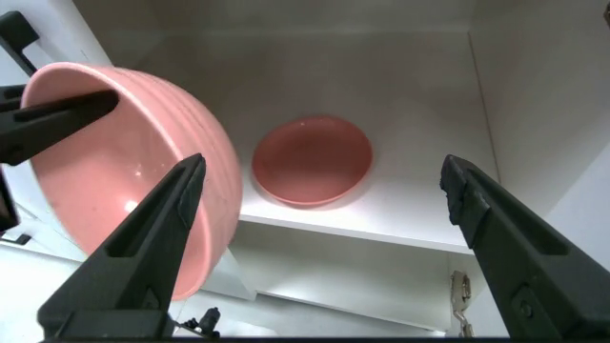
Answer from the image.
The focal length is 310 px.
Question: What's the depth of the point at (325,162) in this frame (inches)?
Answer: 16.3

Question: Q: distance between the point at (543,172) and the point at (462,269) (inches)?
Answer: 9.7

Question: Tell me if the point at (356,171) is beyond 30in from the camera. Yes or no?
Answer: No.

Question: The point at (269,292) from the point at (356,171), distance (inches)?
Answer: 13.8

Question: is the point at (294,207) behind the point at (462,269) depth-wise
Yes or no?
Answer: No.

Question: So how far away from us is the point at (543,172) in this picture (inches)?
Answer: 10.8

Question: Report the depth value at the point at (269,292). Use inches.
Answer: 24.0

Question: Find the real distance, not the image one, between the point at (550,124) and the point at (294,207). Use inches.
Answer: 10.7

